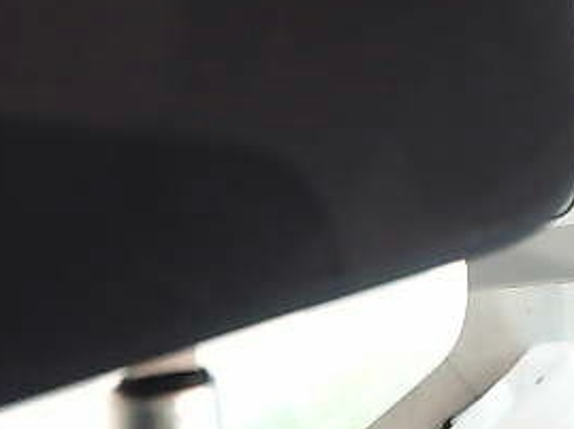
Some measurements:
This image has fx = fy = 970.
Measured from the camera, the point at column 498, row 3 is 8.4 cm away.
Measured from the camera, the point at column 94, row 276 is 7.0 cm away.
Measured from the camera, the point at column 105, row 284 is 7.0 cm away.
